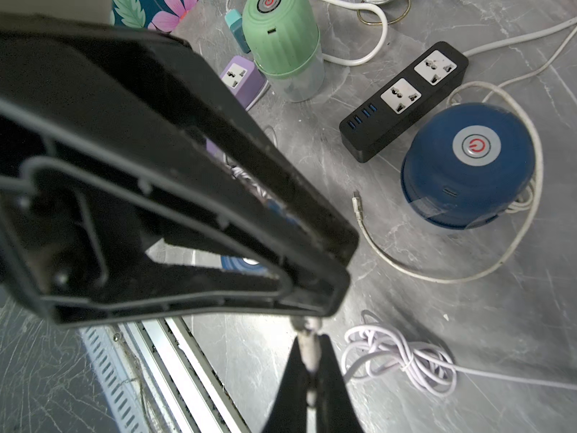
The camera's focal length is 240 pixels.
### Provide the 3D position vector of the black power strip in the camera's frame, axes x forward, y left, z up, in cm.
[28.3, -13.2, 13.2]

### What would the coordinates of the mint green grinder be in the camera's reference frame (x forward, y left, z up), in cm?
[25.9, 2.6, 18.3]

